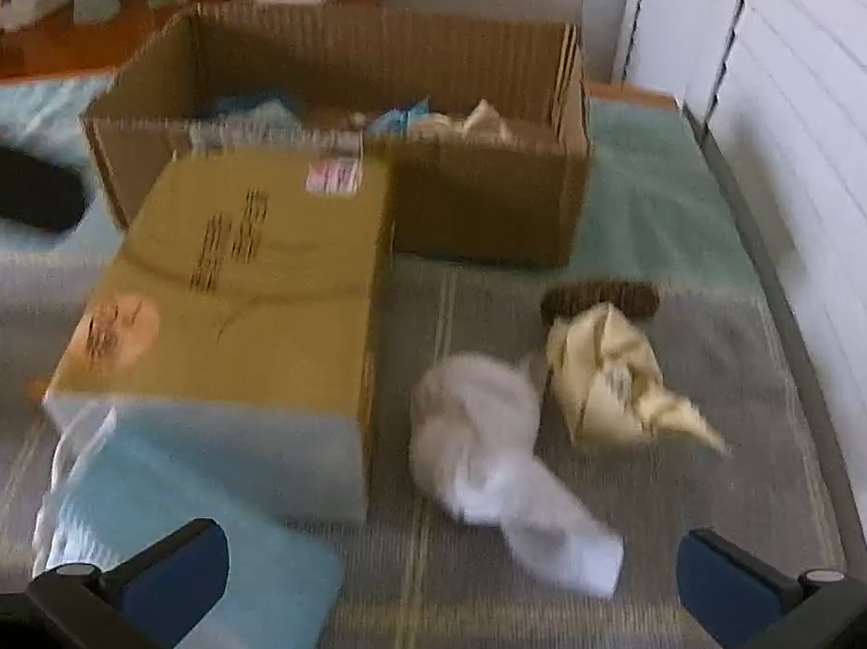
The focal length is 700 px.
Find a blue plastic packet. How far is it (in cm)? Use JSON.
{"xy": [268, 585], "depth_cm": 17.6}
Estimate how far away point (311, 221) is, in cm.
22.9
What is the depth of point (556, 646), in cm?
19.5
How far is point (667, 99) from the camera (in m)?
0.448
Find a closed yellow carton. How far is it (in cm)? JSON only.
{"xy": [236, 308], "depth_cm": 20.0}
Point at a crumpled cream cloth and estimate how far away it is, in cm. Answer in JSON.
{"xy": [611, 383], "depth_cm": 22.0}
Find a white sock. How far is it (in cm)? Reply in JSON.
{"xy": [508, 467], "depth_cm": 19.7}
